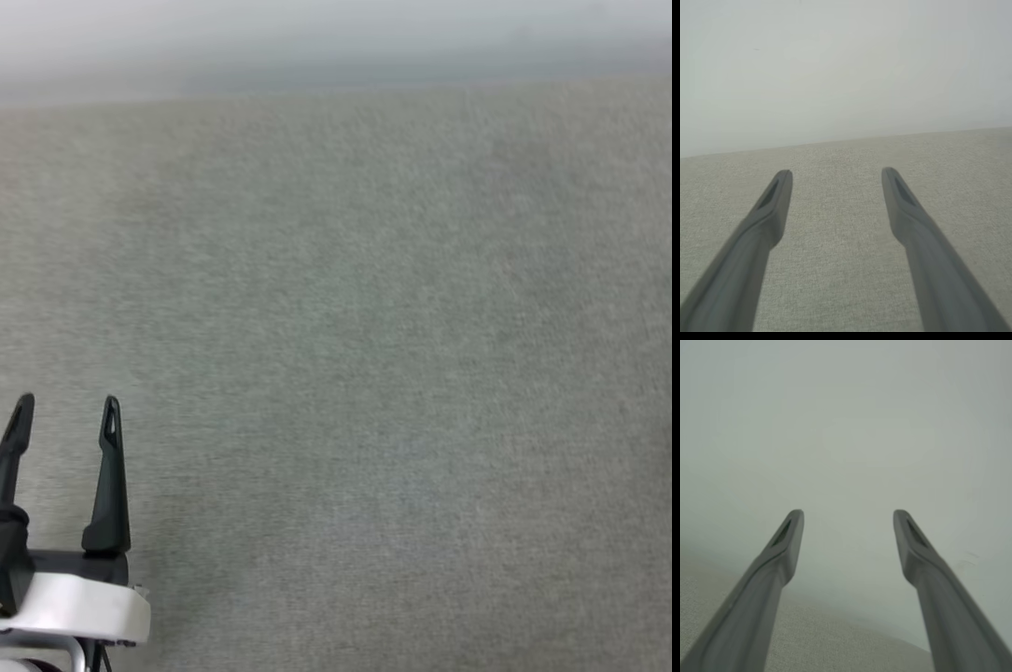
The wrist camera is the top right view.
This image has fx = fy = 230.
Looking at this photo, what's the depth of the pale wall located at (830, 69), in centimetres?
Approximately 52.8 centimetres.
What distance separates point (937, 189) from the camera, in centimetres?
Point (937, 189) sits about 27.9 centimetres away.
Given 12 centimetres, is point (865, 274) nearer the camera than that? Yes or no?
No.
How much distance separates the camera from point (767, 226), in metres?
Looks like 0.082 metres.
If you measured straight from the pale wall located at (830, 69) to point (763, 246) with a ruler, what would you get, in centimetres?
Roughly 51.8 centimetres.
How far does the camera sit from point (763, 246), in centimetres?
It's 7.9 centimetres away.
